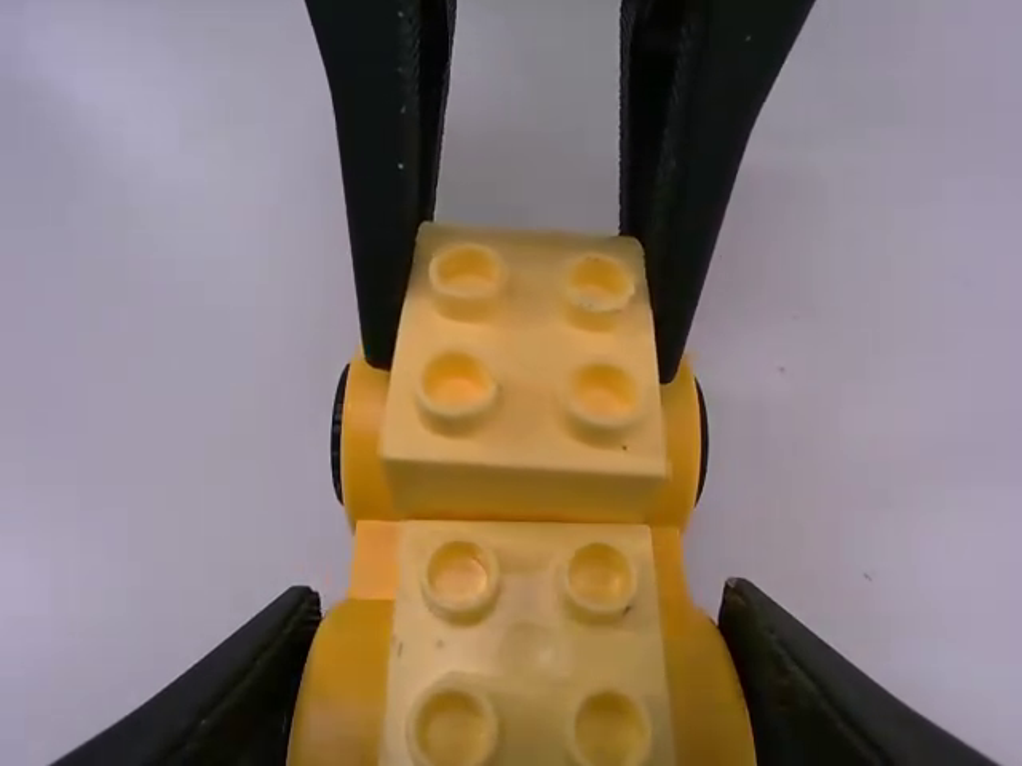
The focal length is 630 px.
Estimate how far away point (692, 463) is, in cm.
8.7
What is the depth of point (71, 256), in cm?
15.6
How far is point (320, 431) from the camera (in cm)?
13.1
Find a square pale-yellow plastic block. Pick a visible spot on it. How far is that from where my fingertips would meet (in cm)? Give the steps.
Where the fingertips would meet: pixel (517, 619), depth ~ 9.5 cm
Square pale-yellow plastic block: pixel (527, 645), depth ~ 7.0 cm
Ahead = object depth - fingertip depth = 7.0 - 9.5 = -2.5 cm
Right of the fingertips ~ 0.1 cm
Down from the fingertips ~ -0.6 cm
Straight-line distance = sqrt(ahead**2 + right**2 + down**2) = sqrt((-2.5)**2 + 0.1**2 + (-0.6)**2) = 2.6 cm
